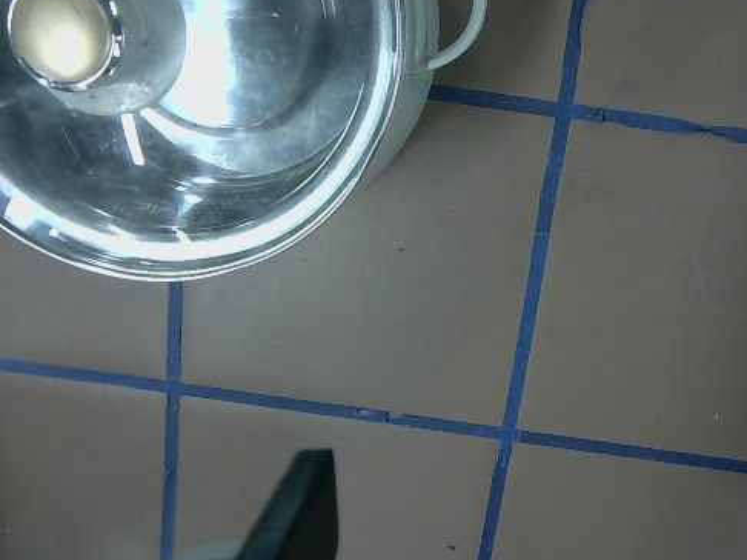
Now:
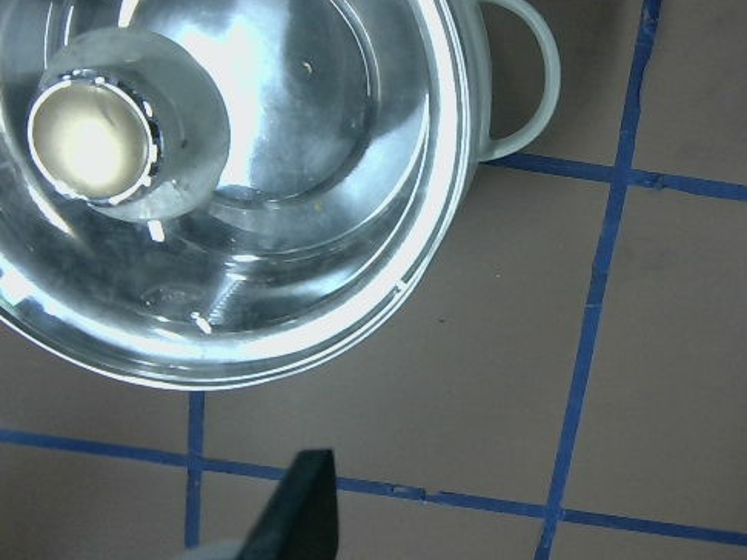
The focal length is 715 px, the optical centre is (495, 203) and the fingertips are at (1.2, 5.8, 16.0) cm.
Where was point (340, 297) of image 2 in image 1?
[291, 200]
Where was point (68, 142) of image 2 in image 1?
[41, 33]
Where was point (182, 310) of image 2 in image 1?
[151, 218]
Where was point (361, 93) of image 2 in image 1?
[318, 24]
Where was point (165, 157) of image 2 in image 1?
[127, 51]
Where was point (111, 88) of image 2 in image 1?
out of view
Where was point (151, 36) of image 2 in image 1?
out of view
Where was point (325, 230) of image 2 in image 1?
[283, 157]
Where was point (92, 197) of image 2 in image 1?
[63, 82]
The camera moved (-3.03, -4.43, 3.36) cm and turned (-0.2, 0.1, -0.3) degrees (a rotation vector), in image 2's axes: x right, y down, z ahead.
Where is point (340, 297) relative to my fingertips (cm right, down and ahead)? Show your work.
In image 1: (291, 200)
Lens distortion: small
Corrected for the turn = (291, 200) rotated by (0.2, -0.1, 0.3) degrees = (290, 196)
Disparity in y = 196 - 297 = -101 px
Pixels from centre = 196 - 203 = -7 px
Depth = (focal length × move down - pixels from centre × move ahead) / disparity = (715 × (-4.43) - (-7) × 3.36) / (-101) = (-3167.45 - (-23.52)) / (-101) = -3143.93 / (-101) = 31.1 cm
Right of the camera = (x - centre x) × depth / focal length = (340 - 495) × 31.1 / 715 = -6.7 cm
Down from the camera = (y - centre y) × depth / focal length = (297 - 203) × 31.1 / 715 = 4.1 cm
Offset = (right, down, depth) - fingertips = (-6.7, 4.1, 31.1) - (1.2, 5.8, 16.0) = (-7.9, -1.7, 15.1) cm
Would closing now pinch that exact spot? no
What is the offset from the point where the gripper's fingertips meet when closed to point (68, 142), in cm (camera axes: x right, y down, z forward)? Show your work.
In image 1: (41, 33)
Lens distortion: small
Corrected for the turn = (41, 33) rotated by (0.2, -0.1, 0.3) degrees = (40, 28)
Disparity in y = 28 - 142 = -114 px
Pixels from centre = 28 - 203 = -175 px
Depth = (focal length × move down - pixels from centre × move ahead) / disparity = (715 × (-4.43) - (-175) × 3.36) / (-114) = (-3167.45 - (-588)) / (-114) = -2579.45 / (-114) = 22.6 cm
Right of the camera = (x - centre x) × depth / focal length = (68 - 495) × 22.6 / 715 = -13.5 cm
Down from the camera = (y - centre y) × depth / focal length = (142 - 203) × 22.6 / 715 = -1.9 cm
Offset = (right, down, depth) - fingertips = (-13.5, -1.9, 22.6) - (1.2, 5.8, 16.0) = (-14.7, -7.7, 6.6) cm
Would closing now pinch that exact spot? no
